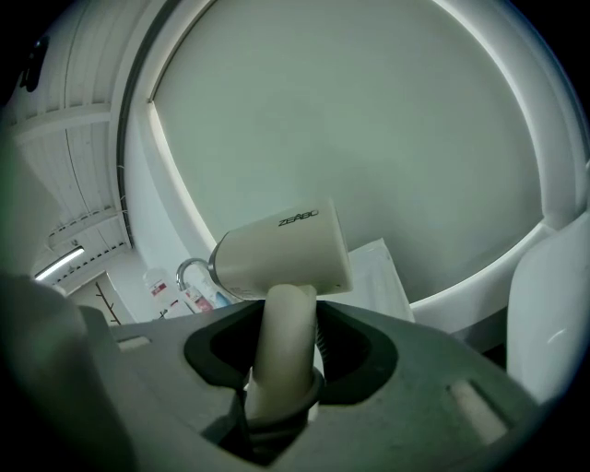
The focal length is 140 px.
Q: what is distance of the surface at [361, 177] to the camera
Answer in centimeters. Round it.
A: Approximately 35 cm.
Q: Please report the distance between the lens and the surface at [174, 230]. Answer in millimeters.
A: Close to 614 mm.
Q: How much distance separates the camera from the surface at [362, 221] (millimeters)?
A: The camera is 389 mm from the surface at [362, 221].
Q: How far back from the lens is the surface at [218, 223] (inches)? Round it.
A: The surface at [218, 223] sits about 26 in away.
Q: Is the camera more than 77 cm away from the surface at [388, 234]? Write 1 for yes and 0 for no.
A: 0
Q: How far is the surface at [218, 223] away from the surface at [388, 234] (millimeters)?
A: The distance is about 741 mm.
